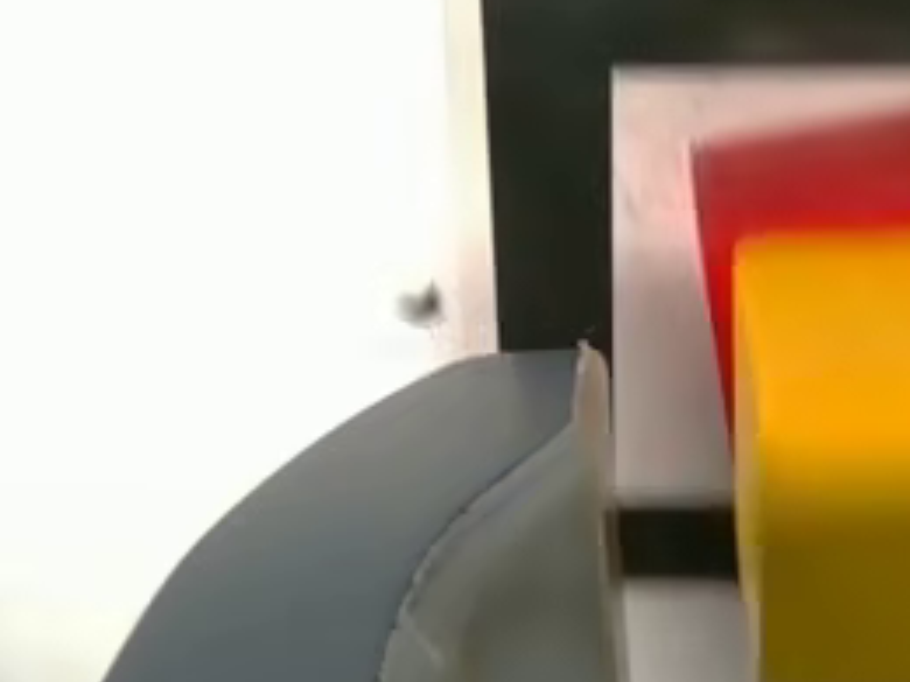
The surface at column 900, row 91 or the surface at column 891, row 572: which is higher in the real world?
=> surface at column 891, row 572
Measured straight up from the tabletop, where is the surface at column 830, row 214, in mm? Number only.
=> 29
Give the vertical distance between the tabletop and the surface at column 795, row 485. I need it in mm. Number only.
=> 80
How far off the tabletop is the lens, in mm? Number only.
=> 196
